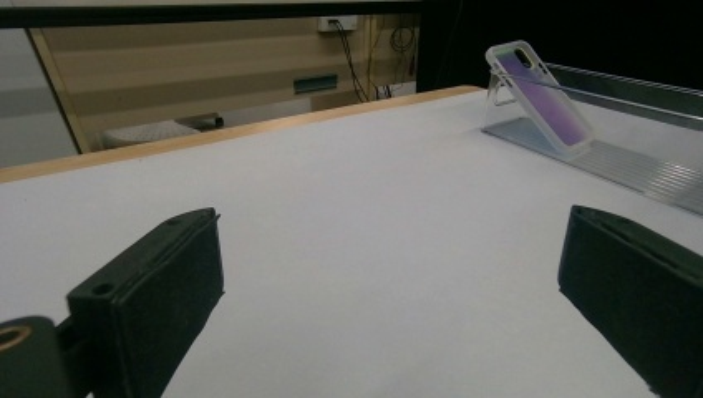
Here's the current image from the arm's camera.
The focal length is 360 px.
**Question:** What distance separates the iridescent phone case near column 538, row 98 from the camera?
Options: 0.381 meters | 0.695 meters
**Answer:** 0.381 meters

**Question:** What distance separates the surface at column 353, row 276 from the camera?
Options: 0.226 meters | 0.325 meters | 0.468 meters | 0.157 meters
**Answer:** 0.226 meters

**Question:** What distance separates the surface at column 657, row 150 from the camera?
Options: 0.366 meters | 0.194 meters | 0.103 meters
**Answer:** 0.366 meters

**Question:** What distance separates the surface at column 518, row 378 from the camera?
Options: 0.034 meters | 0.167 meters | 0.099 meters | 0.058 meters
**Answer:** 0.167 meters

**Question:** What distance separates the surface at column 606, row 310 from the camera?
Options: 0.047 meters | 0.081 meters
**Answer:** 0.081 meters

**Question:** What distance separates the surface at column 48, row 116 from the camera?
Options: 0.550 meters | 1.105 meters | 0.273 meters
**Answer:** 1.105 meters

